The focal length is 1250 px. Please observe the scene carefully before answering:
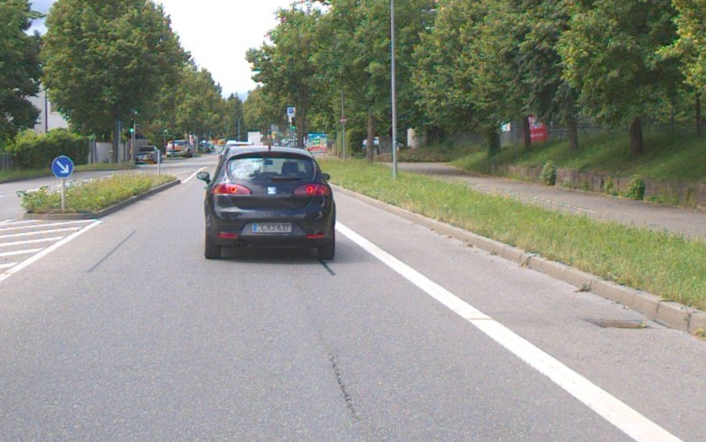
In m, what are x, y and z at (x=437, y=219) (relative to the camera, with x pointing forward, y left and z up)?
(22.88, -1.51, 0.04)

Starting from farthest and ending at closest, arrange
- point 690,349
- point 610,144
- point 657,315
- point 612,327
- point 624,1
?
point 610,144
point 624,1
point 657,315
point 612,327
point 690,349

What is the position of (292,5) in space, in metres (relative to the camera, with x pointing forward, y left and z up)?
(66.25, 3.24, 10.97)

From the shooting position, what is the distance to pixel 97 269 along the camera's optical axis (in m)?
14.6

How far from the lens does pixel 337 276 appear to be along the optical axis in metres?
14.2

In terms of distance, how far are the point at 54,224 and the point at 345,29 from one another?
42.2m

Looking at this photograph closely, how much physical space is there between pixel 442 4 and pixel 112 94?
82.1 feet

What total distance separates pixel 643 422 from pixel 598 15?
27571 mm

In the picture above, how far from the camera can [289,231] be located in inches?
607

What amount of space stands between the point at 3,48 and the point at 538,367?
54104 mm

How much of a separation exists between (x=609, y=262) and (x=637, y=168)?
25.5m

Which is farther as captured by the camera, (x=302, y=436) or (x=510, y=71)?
(x=510, y=71)

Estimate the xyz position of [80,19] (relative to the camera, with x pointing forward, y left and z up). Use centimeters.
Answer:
(7770, 1726, 1211)

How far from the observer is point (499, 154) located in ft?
211

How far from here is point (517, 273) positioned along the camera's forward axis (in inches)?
577

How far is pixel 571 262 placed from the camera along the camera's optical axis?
1471 centimetres

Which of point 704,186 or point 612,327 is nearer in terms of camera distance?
point 612,327

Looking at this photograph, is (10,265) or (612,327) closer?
(612,327)

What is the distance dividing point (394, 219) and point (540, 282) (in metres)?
10.7

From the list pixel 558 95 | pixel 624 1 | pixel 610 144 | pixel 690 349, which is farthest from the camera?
pixel 610 144

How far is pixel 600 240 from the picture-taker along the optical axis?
49.3ft

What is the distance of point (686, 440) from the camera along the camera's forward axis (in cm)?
670

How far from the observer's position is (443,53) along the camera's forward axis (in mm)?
59752
